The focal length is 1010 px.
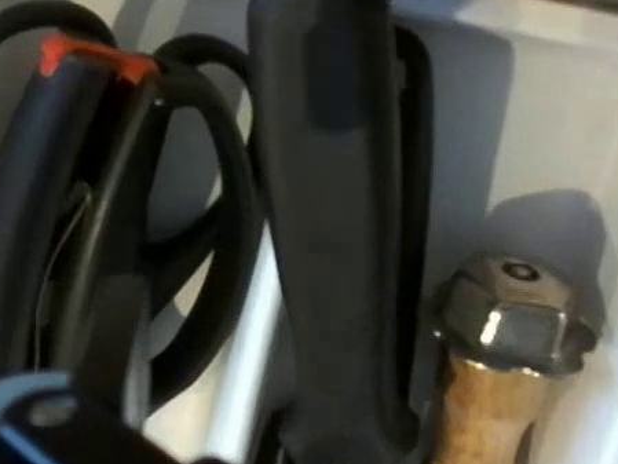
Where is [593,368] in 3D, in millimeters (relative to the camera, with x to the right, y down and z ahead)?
(72, 35, 267)

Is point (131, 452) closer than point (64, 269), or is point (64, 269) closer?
point (131, 452)

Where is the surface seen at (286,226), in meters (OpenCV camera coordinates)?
(-0.005, -0.001, 0.218)

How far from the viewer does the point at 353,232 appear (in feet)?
0.713

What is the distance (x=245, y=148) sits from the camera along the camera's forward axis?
23.9 cm

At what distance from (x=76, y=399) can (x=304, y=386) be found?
0.130 m

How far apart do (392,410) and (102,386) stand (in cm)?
13.3

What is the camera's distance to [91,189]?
0.231m

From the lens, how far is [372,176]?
0.211m

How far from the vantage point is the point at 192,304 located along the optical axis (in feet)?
0.924

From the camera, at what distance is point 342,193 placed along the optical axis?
213 millimetres

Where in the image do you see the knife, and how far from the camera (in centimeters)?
(322, 211), 21.5 centimeters

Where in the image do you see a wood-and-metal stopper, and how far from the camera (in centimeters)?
(501, 377), 25.9 centimeters

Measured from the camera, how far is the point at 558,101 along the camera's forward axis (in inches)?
10.65

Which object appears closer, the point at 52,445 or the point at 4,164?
the point at 52,445

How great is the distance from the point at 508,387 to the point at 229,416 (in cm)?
7.1

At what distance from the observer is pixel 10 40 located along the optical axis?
0.226 m

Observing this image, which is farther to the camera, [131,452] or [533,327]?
[533,327]

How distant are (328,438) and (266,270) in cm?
4.4
